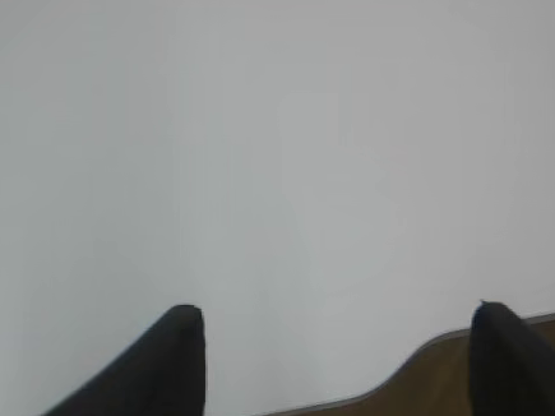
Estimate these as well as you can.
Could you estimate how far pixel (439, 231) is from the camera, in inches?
Around 14.7 in.
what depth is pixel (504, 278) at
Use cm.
Its depth is about 35.8 cm.
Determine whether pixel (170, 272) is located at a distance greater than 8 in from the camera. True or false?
True
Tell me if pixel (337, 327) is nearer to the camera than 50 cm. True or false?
True
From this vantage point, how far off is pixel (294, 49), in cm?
It's about 44.5 cm away.
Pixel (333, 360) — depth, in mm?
It's about 342 mm away.
